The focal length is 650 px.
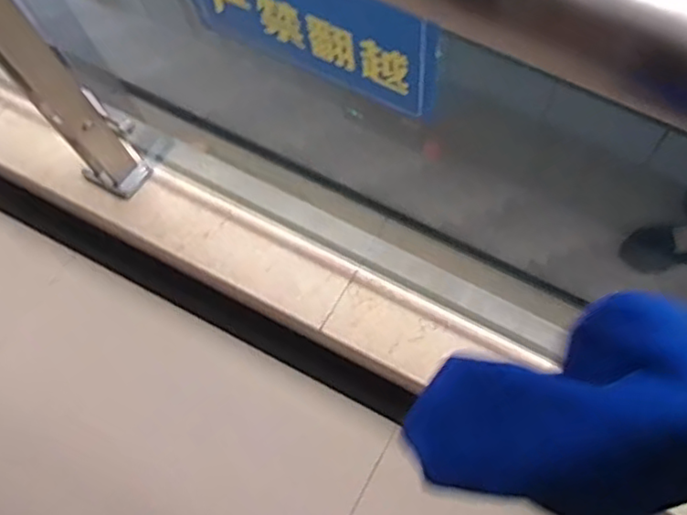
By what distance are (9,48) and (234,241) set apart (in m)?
0.512

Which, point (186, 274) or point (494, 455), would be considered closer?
point (494, 455)

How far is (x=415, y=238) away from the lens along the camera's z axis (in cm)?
130.7

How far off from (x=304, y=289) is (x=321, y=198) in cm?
18.8

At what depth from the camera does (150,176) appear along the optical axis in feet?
4.689

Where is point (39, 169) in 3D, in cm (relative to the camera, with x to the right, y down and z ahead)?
(-63.4, -19.1, 147.3)

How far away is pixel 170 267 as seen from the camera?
4.650 feet

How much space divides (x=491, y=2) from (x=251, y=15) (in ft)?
1.410

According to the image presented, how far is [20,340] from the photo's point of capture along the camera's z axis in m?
1.411

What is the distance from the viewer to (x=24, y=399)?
54.54 inches

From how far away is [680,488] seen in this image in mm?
244

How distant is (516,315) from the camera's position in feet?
3.991

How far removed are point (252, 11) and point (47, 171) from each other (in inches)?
37.35

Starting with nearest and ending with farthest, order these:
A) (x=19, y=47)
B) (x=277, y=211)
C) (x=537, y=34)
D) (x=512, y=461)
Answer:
(x=512, y=461)
(x=537, y=34)
(x=19, y=47)
(x=277, y=211)

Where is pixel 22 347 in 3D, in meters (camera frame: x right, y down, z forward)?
(-0.629, 0.177, 1.407)

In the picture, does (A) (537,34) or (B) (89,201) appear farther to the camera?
(B) (89,201)

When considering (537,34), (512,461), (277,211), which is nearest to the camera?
(512,461)

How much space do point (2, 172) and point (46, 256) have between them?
206mm

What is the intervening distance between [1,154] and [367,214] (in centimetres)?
81.0

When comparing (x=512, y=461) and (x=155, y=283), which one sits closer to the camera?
(x=512, y=461)

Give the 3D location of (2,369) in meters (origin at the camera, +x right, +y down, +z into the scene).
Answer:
(-0.660, 0.217, 1.396)

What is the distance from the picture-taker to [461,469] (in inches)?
11.22

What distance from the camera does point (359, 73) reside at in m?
0.674
